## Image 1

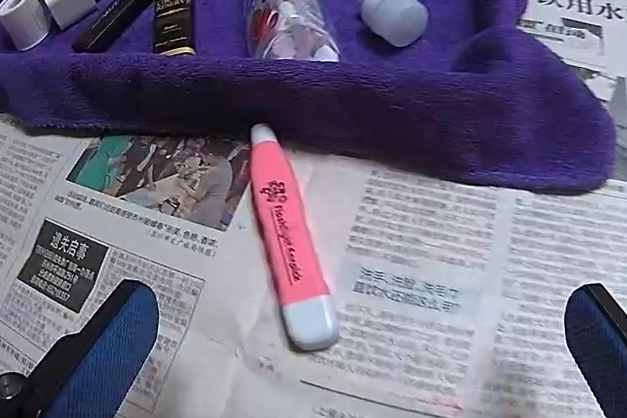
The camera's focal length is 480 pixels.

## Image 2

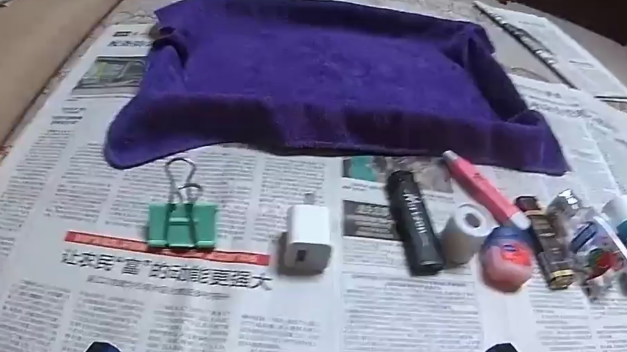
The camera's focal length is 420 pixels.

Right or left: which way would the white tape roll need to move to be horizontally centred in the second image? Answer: left
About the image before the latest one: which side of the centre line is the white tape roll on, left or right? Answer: left
